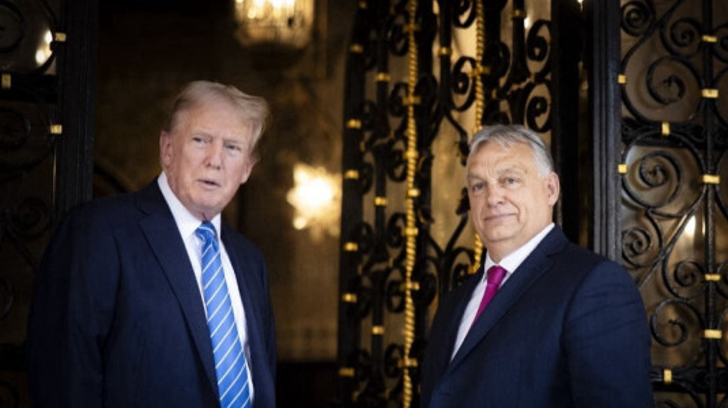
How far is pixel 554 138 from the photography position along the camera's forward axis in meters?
3.78

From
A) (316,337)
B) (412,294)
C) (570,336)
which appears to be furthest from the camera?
(316,337)

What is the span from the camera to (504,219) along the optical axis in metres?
2.65

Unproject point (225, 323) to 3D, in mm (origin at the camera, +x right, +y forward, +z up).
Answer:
(-371, 2697, -319)

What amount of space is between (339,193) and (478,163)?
413cm

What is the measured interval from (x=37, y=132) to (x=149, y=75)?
4.05 metres

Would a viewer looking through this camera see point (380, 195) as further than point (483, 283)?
Yes

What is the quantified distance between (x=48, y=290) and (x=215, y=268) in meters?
0.44

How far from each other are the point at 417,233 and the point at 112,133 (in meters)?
3.41

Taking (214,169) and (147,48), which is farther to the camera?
(147,48)

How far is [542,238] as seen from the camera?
2.65 m

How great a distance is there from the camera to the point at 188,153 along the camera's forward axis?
9.00 feet

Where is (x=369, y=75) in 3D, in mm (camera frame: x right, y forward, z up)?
(33, 5992, 769)

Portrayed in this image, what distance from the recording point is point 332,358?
22.8ft

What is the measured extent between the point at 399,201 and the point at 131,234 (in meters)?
2.91

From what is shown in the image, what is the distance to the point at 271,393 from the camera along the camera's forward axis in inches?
110

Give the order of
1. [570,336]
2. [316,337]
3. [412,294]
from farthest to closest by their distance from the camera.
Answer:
[316,337] > [412,294] > [570,336]

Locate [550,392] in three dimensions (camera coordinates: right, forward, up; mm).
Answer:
(450, 2421, -455)

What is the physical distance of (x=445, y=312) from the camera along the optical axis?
9.45 feet

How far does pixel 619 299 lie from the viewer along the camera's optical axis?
2405mm

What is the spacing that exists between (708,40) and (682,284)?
919 millimetres

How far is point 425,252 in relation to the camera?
483 cm

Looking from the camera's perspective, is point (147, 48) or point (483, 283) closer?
point (483, 283)
